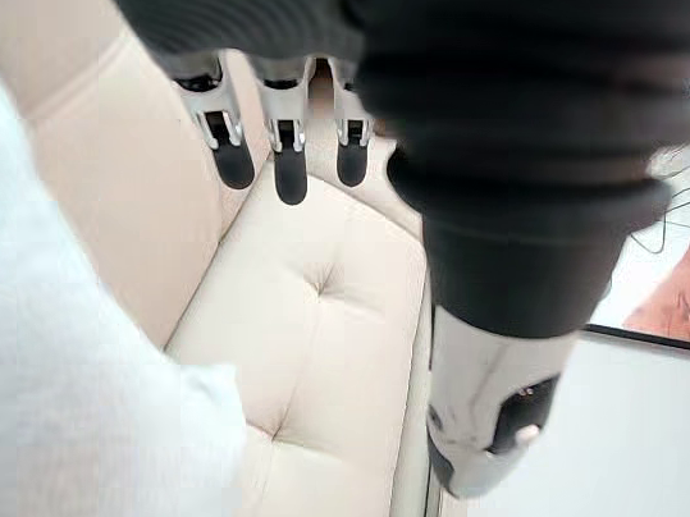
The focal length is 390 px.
### Check the photo: how much farther is the spot at pixel (x=353, y=380) than the spot at pixel (x=595, y=193)?
It's 49.6 cm deeper.

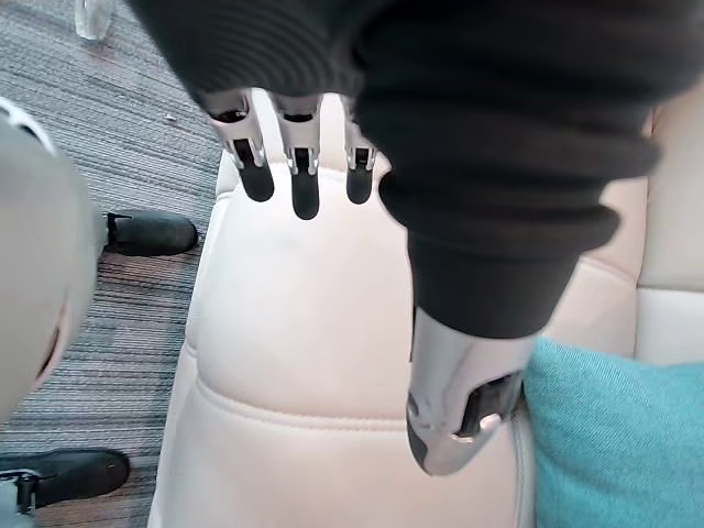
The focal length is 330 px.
### Check the photo: how much farther is the spot at pixel (x=26, y=441) than the spot at pixel (x=310, y=166)?
It's 29.2 cm deeper.

